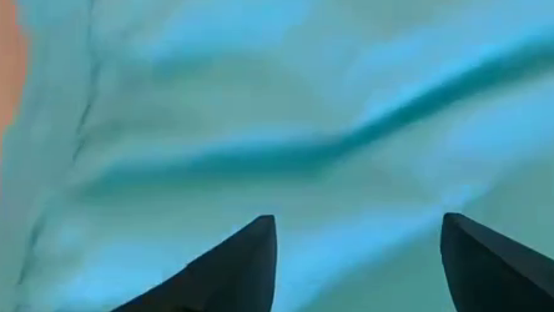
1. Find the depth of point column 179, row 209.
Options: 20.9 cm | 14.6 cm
20.9 cm
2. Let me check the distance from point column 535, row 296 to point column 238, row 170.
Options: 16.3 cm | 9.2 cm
16.3 cm
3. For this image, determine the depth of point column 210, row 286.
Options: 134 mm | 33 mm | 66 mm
66 mm
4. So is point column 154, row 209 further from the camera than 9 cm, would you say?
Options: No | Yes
Yes
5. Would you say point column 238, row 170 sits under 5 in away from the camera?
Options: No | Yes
No
